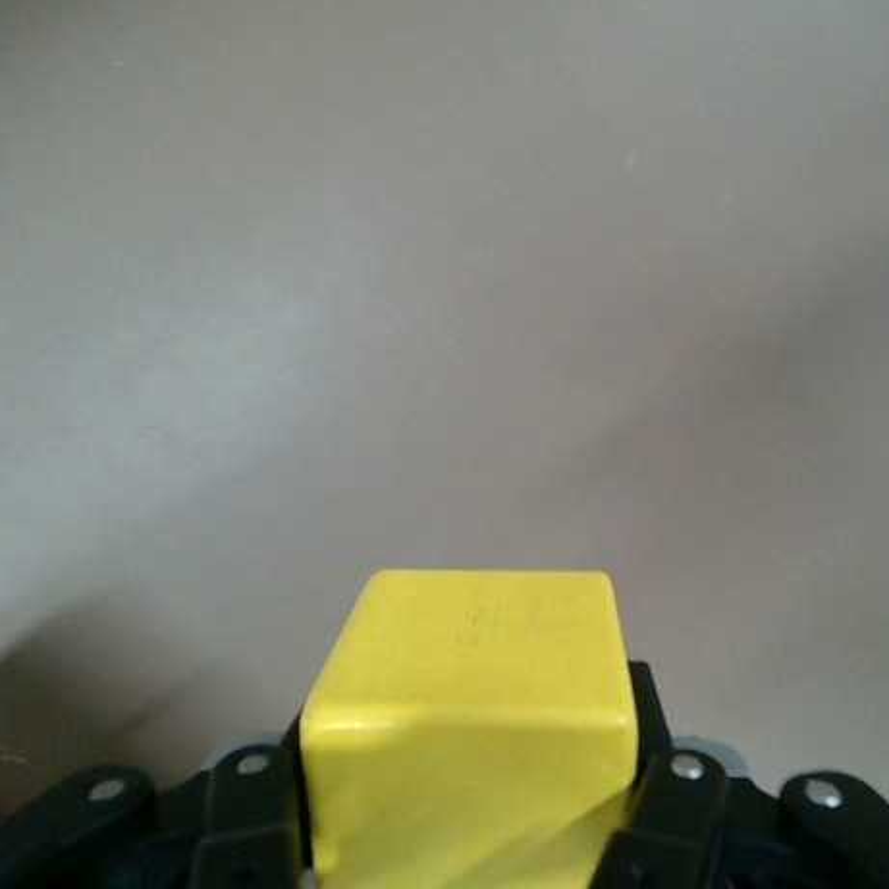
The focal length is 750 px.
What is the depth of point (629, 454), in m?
0.52
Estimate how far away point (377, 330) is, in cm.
49.1
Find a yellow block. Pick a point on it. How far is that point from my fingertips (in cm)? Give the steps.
Where the fingertips would meet: at (495, 700), depth ≈ 16.4 cm
Yellow block: at (469, 729), depth ≈ 11.3 cm
Forward = object depth - fingertip depth = 11.3 - 16.4 = -5.1 cm
Right of the fingertips ≈ -0.1 cm
Down from the fingertips ≈ -1.4 cm
Straight-line distance = √(forward² + right² + down²) = √((-5.1)² + (-0.1)² + (-1.4)²) = 5.3 cm
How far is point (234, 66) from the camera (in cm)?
45.7
